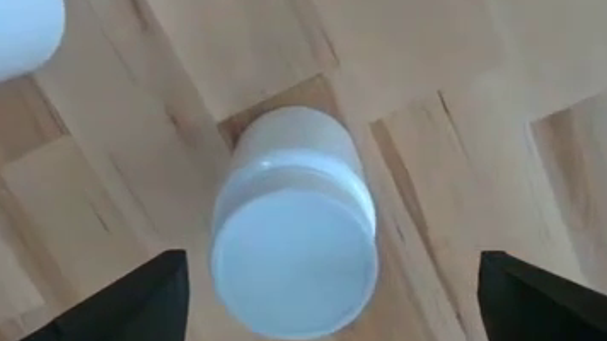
With the gripper opened to 2.3 inches, will the white cap fit between the fingers? Yes or no? yes
What's the camera depth reading for the white cap (inches)? A rough figure will do. 5
